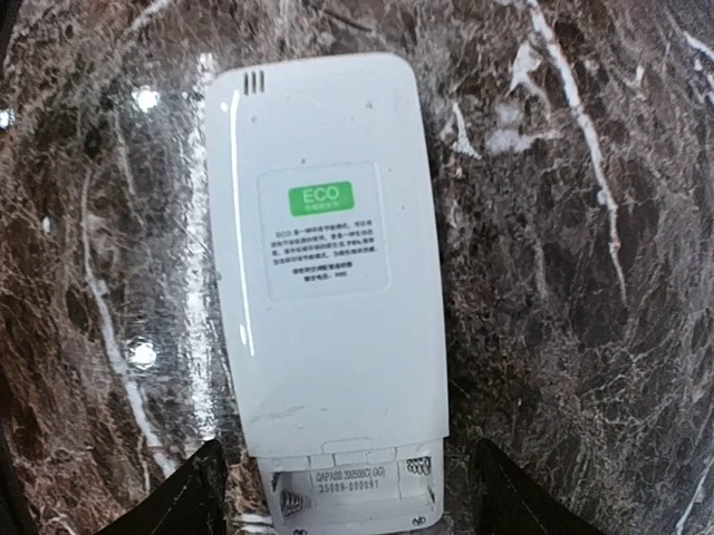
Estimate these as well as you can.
Operator: What's the depth of the surface at (388, 44) in this frame?
Robot: Its depth is about 10.3cm.
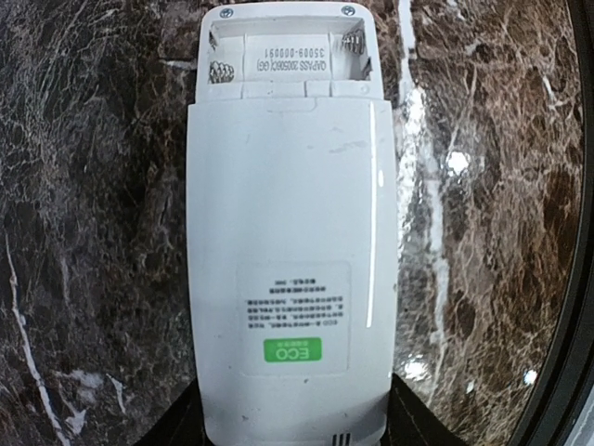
Operator: What's the depth of the surface at (297, 88) in this frame?
Robot: Its depth is about 7.8cm.
